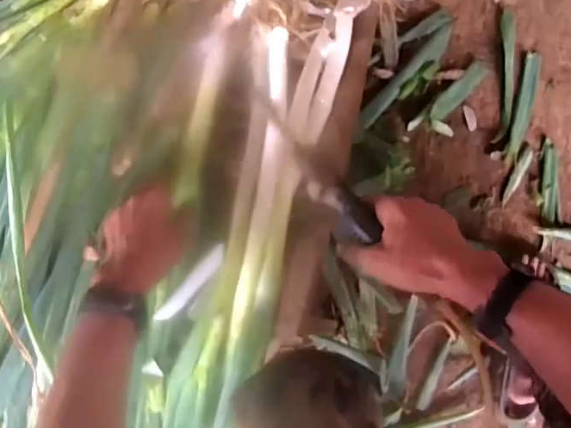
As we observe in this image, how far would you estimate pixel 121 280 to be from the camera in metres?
0.448

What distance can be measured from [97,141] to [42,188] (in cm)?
8.9

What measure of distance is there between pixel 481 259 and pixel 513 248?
0.480 meters

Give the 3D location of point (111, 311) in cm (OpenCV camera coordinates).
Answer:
(-14.4, 8.5, 42.4)

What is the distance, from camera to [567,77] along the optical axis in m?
0.877

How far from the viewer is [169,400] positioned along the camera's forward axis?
564 mm

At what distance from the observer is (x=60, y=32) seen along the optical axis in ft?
1.790

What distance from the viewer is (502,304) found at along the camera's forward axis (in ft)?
1.272

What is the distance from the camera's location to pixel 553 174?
33.55 inches

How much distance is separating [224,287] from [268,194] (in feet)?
0.369

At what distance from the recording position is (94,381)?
1.233 feet

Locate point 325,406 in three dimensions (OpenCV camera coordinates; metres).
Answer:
(0.035, 0.166, 0.431)

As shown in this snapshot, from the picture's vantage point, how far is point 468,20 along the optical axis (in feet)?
3.101

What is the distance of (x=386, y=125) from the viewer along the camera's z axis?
3.070 feet

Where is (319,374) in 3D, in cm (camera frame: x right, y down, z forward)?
(2.9, 13.5, 42.8)
